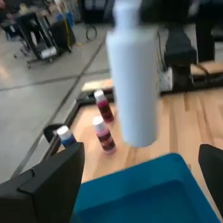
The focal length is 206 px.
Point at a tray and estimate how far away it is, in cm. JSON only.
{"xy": [140, 192], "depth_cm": 41.4}
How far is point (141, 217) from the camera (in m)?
0.374
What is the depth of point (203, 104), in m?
0.579
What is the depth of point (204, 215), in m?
0.323
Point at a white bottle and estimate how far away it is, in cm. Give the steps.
Location: (133, 73)
Edge pixels: (110, 73), (156, 73)
Apparent size = 156 - 110 = 46 px
True size ≈ 4.7 cm
Distance = focal length × true size / apparent size = 206 × 4.7 / 46 = 21.0 cm
